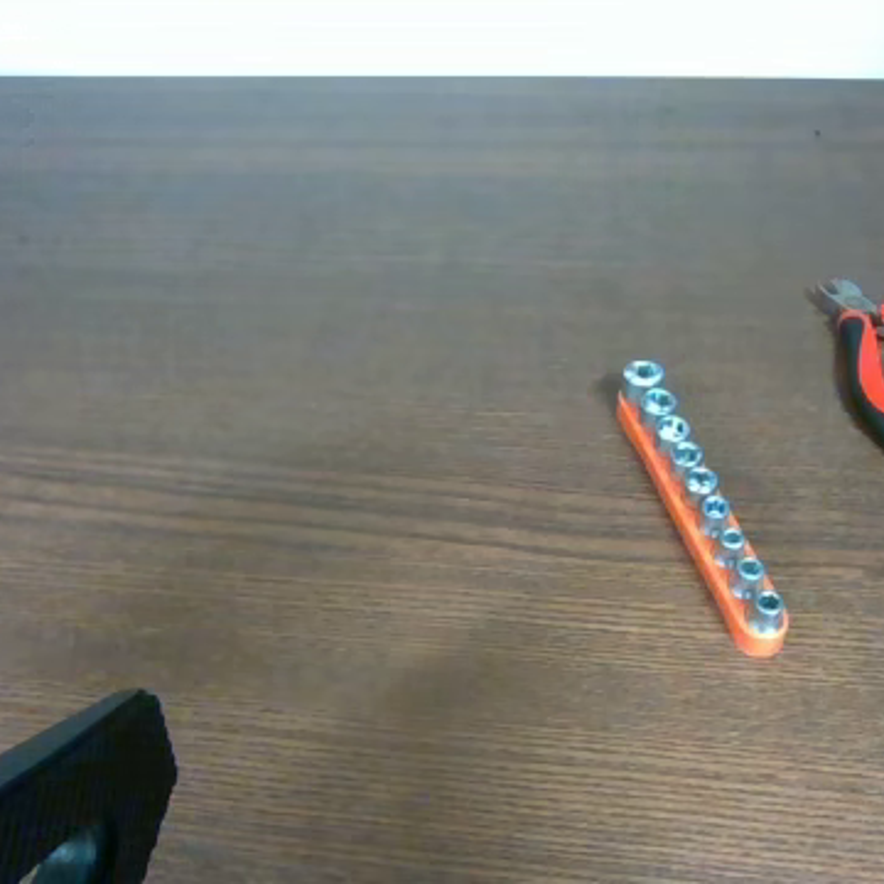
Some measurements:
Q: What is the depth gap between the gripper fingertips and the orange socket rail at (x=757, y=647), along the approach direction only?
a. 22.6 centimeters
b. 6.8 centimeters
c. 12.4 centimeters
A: c
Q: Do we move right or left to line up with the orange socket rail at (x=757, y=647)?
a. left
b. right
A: b
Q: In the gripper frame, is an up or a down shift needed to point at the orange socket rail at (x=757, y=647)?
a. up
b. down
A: b
